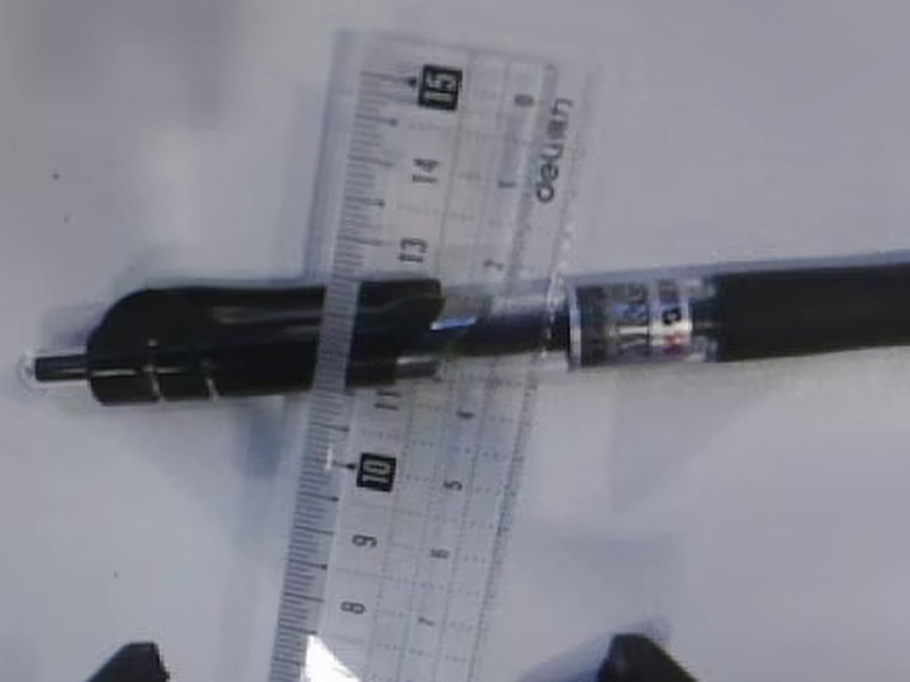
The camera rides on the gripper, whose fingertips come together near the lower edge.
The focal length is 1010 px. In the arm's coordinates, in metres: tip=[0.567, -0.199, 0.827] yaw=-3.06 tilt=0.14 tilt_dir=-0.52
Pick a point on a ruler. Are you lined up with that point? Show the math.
Ruler: pixel (450, 164)
Going straight down, the gripper lands at: (388, 585)
Gap right in the image: about 0.007 m
Gap up in the image: about 0.056 m
Image right, in the arm's axes = (cos(yaw), sin(yaw)) = (cos(-3.06), sin(-3.06)) = (-0.997, -0.082)
Image up, in the arm's axes = (-sin(yaw), cos(yaw)) = (0.082, -0.997)
Move = gap right * image right + gap up * image up = 0.007 * (-0.997, -0.082) + 0.056 * (0.082, -0.997) = (-0.002, -0.056) m
Goal = tip + move = (0.567, -0.199) + (-0.002, -0.056) = (0.565, -0.255) m
Length of the move = sqrt((-0.002)^2 + (-0.056)^2) = 0.056 m
Lined up (within 0.02 m)? 0.056 >= 0.02, so no
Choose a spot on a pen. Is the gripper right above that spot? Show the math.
Pen: pixel (202, 341)
Going straight down, the gripper lands at: (388, 585)
Gap right in the image: about -0.026 m
Gap up in the image: about 0.032 m
Image right, in the arm's axes = (cos(yaw), sin(yaw)) = (cos(-3.06), sin(-3.06)) = (-0.997, -0.082)
Image up, in the arm's axes = (-sin(yaw), cos(yaw)) = (0.082, -0.997)
Move = gap right * image right + gap up * image up = -0.026 * (-0.997, -0.082) + 0.032 * (0.082, -0.997) = (0.029, -0.030) m
Goal = tip + move = (0.567, -0.199) + (0.029, -0.030) = (0.596, -0.229) m
Length of the move = sqrt(0.029^2 + (-0.030)^2) = 0.042 m
Lined up (within 0.02 m)? 0.042 >= 0.02, so no
